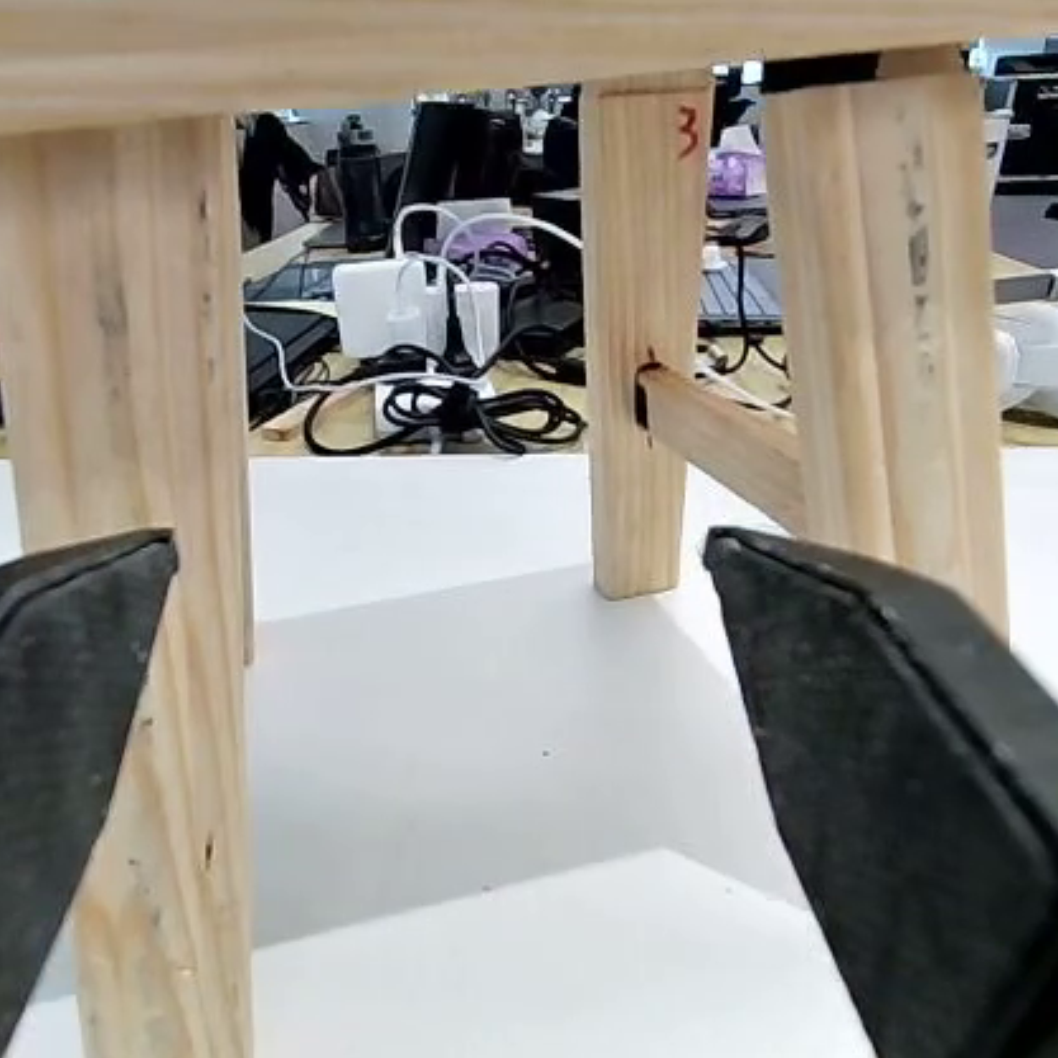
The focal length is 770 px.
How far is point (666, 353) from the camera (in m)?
0.297
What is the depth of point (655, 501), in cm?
32.8
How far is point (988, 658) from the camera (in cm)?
6.1
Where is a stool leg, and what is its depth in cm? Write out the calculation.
Position in the image: (648, 125)
Endpoints: (584, 334), (693, 334)
Size in the image = 693 − 584 = 109 px
Actual size ≈ 4.1 cm
Depth = focal length × actual size / size in the image = 770 × 4.1 / 109 = 29.0 cm
